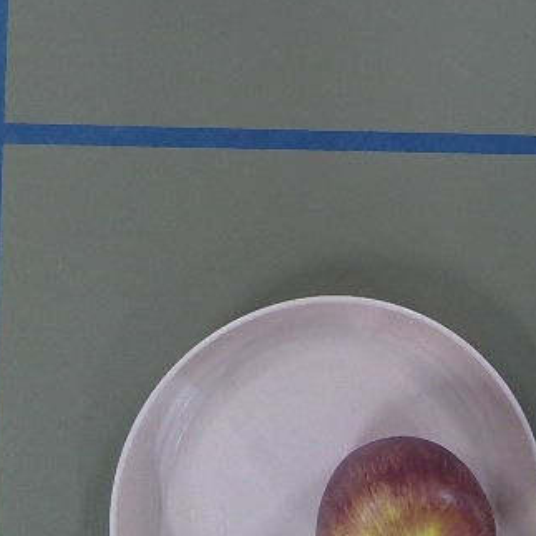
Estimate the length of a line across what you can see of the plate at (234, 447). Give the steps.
Physical size ≈ 18.6 cm
Edge pixels: (128, 436), (533, 436)
Apparent size = 533 − 128 = 405 px
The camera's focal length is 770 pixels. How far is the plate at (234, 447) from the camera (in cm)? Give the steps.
Depth = focal length × physical size ÷ apparent size = 770 × 18.6 ÷ 405 = 35.4 cm
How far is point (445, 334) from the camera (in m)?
0.359
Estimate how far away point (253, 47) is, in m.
0.384
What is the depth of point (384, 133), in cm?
38.8
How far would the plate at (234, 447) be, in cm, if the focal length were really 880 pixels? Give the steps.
Depth = focal length × physical size ÷ apparent size = 880 × 18.6 ÷ 405 = 40.4 cm
